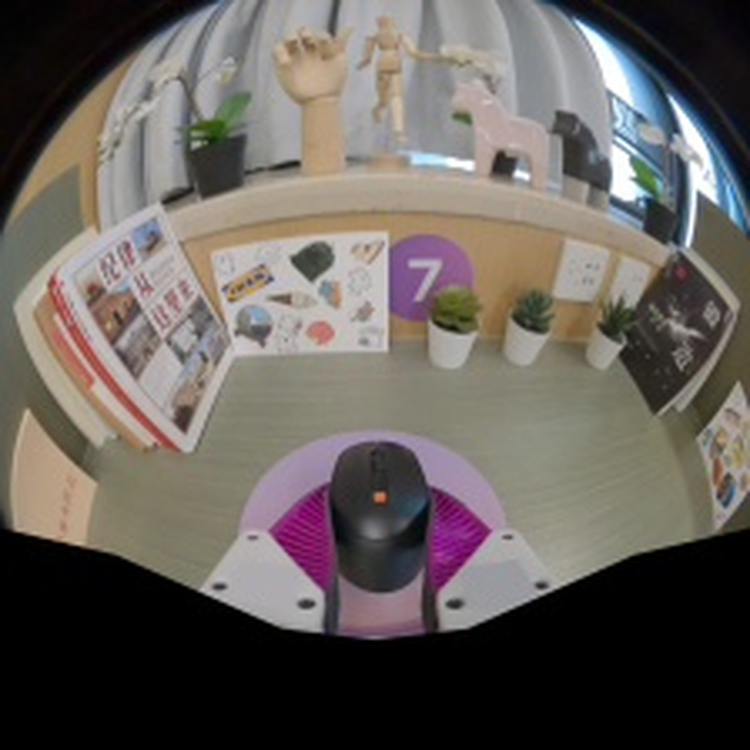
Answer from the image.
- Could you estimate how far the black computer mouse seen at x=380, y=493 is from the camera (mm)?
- 119 millimetres
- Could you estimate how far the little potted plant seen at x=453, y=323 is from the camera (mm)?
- 315 millimetres
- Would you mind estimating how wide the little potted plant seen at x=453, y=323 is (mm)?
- 54 millimetres
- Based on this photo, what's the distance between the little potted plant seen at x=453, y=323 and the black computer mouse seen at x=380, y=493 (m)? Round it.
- 0.24 metres
